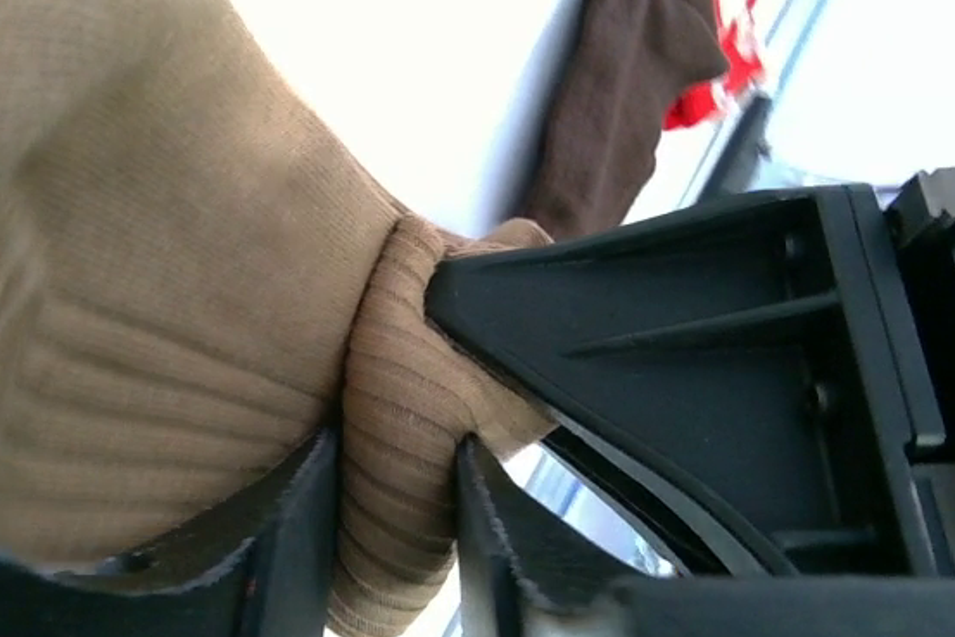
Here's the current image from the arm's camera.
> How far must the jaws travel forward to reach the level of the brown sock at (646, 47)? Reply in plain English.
13.6 cm from the fingertips.
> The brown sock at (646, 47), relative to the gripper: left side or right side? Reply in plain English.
Confirmed: right.
